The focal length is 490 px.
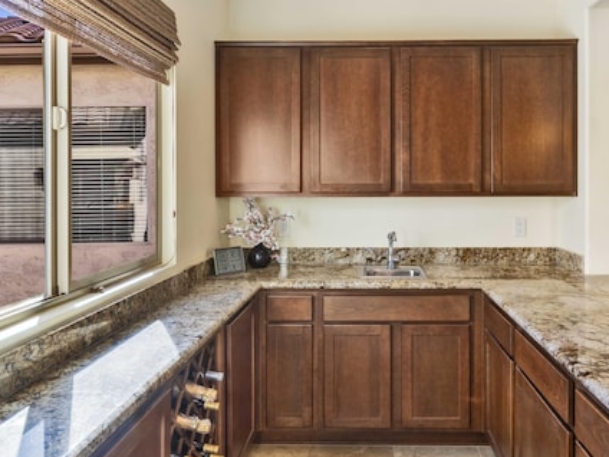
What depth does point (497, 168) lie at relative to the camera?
9.30 ft

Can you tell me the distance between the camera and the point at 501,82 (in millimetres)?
2811

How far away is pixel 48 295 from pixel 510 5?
3075 mm

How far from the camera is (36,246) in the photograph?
166 cm

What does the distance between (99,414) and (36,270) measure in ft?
2.36

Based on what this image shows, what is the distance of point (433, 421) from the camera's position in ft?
8.59

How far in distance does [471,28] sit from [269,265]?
204 centimetres

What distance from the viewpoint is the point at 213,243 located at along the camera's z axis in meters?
3.07

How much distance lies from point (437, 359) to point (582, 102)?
5.54 feet

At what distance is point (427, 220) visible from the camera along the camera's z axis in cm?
324

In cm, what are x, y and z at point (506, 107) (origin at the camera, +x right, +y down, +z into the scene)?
(120, -72, 281)

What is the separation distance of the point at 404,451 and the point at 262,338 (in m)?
0.99

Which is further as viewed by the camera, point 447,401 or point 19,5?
point 447,401

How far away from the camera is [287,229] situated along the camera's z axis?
3.34 meters

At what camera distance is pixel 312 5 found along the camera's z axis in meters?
3.27

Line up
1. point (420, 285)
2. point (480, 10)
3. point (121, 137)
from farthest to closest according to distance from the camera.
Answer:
point (480, 10) > point (420, 285) > point (121, 137)

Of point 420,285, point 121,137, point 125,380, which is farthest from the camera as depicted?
point 420,285

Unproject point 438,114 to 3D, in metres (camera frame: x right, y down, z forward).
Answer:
(0.80, -0.68, 2.87)

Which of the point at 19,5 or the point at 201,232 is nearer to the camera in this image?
the point at 19,5

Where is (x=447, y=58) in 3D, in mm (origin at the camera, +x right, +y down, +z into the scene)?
(851, -1009, 2849)

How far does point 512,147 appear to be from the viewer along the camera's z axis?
2818mm

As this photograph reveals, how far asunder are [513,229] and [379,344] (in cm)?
128
